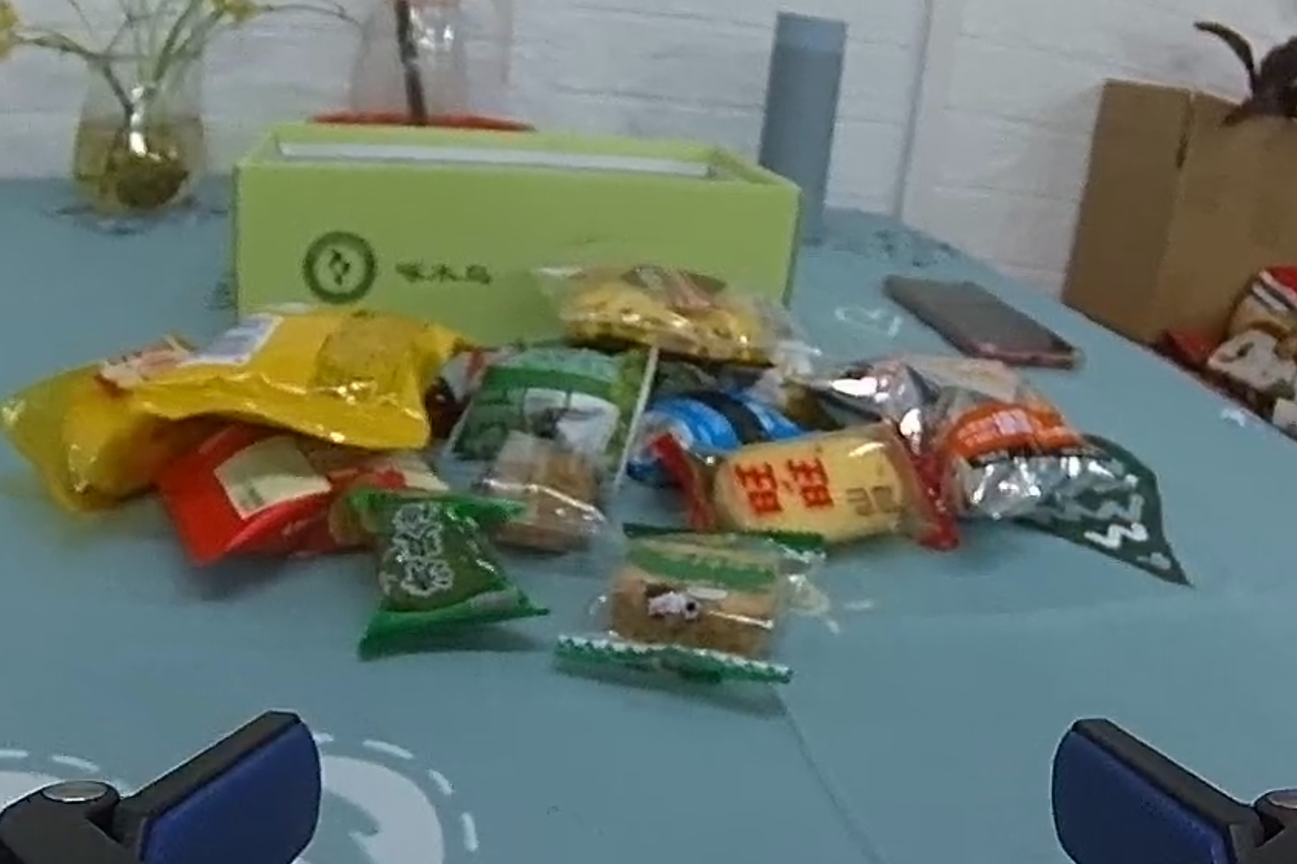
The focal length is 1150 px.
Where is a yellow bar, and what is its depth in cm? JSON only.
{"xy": [810, 492], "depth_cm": 39.6}
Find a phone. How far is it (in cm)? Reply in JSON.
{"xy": [980, 323], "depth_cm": 70.7}
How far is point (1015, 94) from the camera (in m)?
1.099
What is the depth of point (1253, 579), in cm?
42.9
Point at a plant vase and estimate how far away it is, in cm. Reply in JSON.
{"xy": [141, 138], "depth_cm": 77.8}
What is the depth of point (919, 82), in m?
1.070
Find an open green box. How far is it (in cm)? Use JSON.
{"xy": [518, 230], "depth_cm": 54.2}
